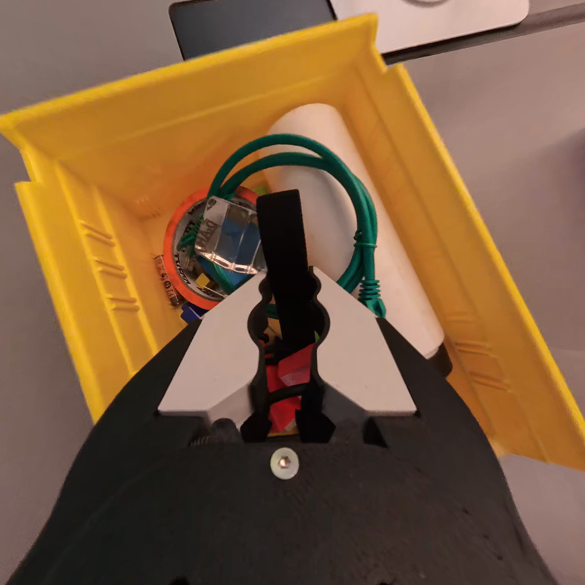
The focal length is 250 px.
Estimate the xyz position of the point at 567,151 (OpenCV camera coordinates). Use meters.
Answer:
(0.296, -0.152, 0.264)

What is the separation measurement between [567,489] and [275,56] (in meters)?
0.412

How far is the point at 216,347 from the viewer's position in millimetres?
83

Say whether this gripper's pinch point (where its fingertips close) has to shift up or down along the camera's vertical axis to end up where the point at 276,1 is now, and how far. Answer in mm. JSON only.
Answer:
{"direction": "up", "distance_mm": 292}

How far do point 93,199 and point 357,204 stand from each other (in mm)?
173

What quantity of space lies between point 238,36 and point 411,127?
0.756ft

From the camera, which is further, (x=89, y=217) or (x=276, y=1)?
(x=276, y=1)

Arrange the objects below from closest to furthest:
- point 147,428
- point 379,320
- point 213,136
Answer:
point 147,428 < point 379,320 < point 213,136

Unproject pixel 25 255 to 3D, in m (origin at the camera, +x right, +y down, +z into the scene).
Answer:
(-0.228, -0.032, 0.209)

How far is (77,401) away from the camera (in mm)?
199

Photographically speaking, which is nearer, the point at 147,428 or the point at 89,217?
the point at 147,428

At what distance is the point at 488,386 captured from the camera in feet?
0.531

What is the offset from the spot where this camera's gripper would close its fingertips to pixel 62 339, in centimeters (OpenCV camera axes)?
(-19.0, 5.3, 5.1)

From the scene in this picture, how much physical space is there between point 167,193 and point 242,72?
10.7 cm

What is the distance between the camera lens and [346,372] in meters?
0.073

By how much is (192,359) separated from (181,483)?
0.036 metres

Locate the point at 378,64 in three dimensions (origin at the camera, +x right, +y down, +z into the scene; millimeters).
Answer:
(53, -140, 151)

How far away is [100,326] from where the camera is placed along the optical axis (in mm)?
127

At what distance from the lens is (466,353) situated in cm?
17.0

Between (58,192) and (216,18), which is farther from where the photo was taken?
(216,18)

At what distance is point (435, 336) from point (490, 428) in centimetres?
8.3

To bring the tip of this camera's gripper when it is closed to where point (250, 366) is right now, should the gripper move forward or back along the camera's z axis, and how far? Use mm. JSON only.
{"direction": "back", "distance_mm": 77}

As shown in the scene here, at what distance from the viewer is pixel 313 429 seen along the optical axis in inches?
6.97

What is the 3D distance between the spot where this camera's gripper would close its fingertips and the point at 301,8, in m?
0.305

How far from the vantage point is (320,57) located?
15.1 centimetres

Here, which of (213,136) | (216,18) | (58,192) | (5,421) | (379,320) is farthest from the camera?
(216,18)

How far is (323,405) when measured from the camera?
0.073 meters
